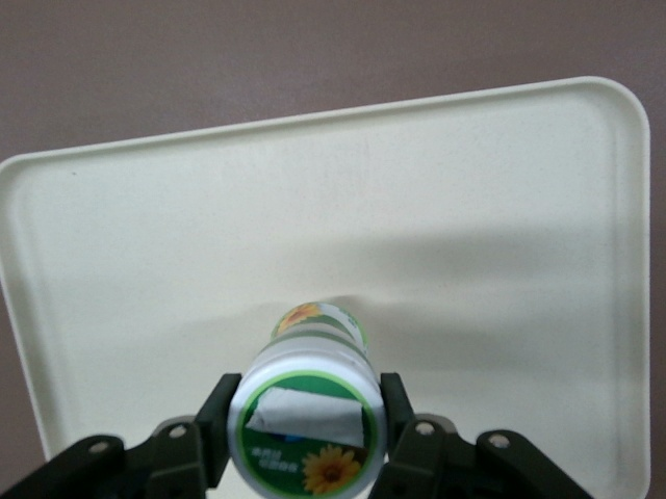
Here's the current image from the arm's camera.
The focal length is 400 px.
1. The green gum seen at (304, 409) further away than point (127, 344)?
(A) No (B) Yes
(A) No
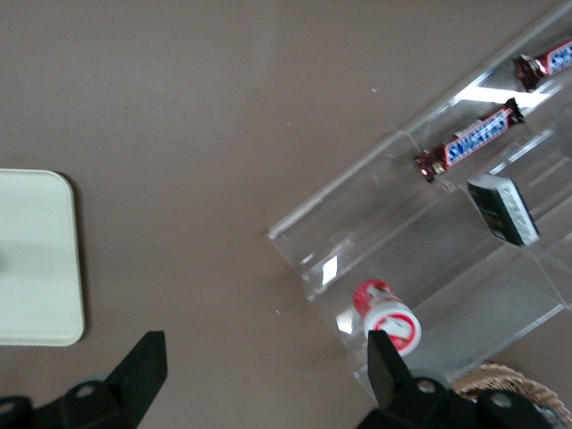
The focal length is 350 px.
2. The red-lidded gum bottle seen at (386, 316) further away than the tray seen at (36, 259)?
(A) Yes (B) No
(B) No
